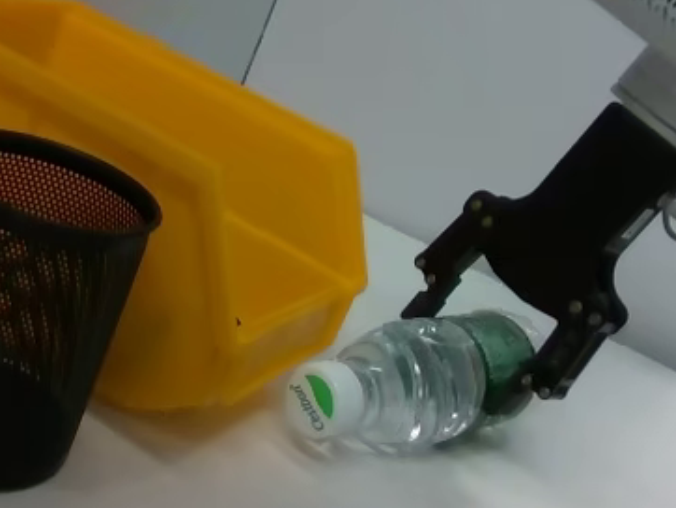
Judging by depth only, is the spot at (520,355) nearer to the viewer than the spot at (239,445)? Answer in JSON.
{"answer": false}
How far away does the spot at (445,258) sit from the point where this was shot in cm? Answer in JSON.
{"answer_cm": 57.6}
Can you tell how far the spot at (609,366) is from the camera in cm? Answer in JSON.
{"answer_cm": 80.4}
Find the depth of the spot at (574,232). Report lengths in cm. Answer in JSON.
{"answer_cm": 52.9}
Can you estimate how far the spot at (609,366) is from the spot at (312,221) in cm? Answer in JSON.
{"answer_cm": 32.9}
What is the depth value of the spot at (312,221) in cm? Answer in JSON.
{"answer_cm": 55.8}
